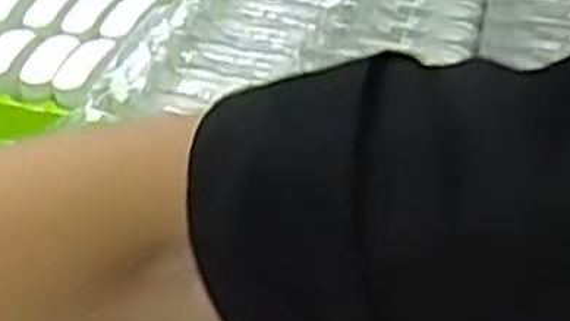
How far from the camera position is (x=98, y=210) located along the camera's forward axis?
251 millimetres

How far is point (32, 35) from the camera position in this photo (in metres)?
0.638

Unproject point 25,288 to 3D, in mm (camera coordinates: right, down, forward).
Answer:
(-70, 35, 259)

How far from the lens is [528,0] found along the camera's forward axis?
23.16 inches

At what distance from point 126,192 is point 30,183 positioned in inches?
1.02

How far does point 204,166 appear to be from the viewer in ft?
0.821

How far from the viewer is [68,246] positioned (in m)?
0.255

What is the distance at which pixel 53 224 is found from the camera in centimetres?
25.2

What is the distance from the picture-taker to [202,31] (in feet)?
1.721

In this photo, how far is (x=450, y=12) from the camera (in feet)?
1.867

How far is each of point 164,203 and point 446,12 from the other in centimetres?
35.3

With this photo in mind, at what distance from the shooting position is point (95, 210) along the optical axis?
0.251 meters

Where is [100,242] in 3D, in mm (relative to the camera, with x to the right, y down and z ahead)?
(-49, 22, 255)

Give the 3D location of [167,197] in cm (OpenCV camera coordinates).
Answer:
(-3.0, 1.0, 25.1)
